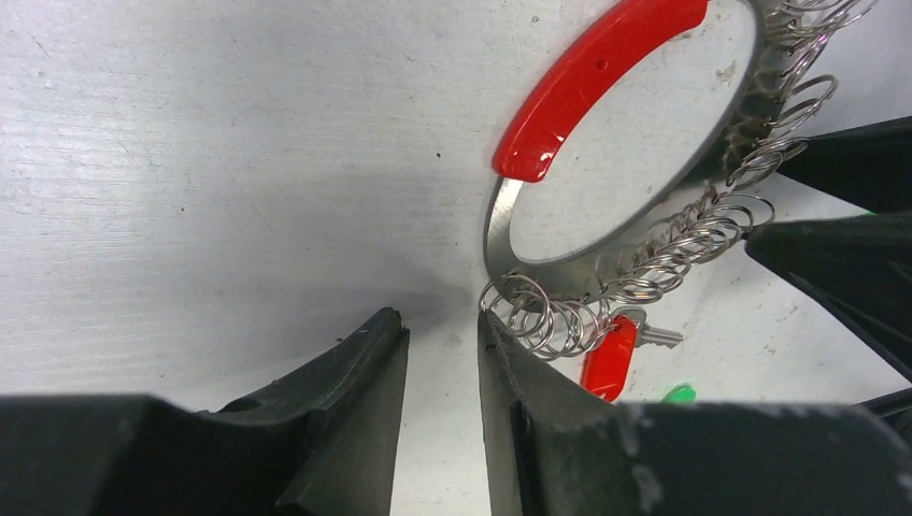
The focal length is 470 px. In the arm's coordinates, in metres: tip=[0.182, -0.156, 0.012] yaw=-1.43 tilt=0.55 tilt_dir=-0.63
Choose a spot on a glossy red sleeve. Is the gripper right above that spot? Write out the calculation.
Glossy red sleeve: pixel (593, 87)
Going straight down, the gripper lands at: (430, 306)
Offset right in the image ≈ 0.050 m
Offset up in the image ≈ 0.067 m
Image right, in the arm's axes = (cos(yaw), sin(yaw)) = (cos(-1.43), sin(-1.43)) = (0.140, -0.990)
Image up, in the arm's axes = (-sin(yaw), cos(yaw)) = (0.990, 0.140)
Move = offset right × image right + offset up × image up = 0.050 × (0.140, -0.990) + 0.067 × (0.990, 0.140) = (0.073, -0.040) m
New position = tip + move = (0.182, -0.156) + (0.073, -0.040) = (0.255, -0.196) m
Length of the move = √(0.073² + (-0.040)²) = 0.083 m
Lined up (within 0.02 m)? 0.083 ≥ 0.02, so no
